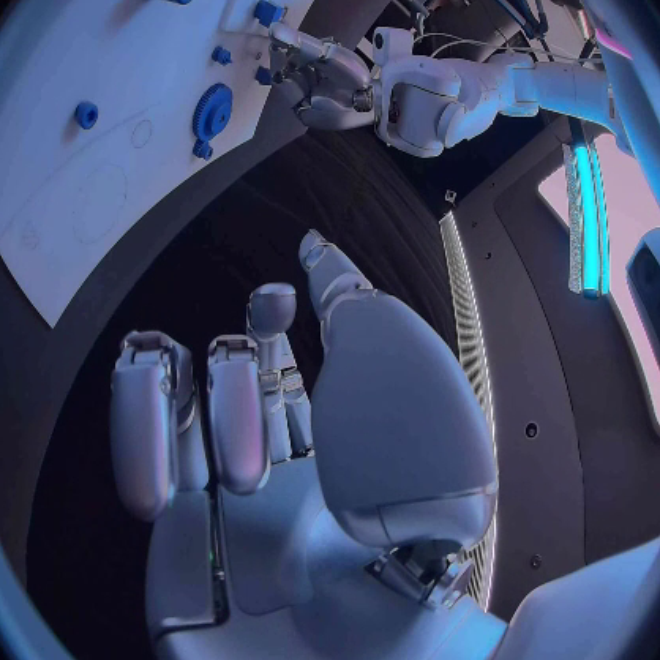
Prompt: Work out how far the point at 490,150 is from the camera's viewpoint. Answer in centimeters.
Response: 213.7

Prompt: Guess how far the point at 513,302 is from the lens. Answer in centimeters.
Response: 142.0

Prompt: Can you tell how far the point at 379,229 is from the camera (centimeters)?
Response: 136.5

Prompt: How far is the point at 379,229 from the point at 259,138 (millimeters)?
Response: 1119

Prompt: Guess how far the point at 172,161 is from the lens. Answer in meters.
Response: 0.181

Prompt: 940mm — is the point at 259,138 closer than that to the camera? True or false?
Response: True.

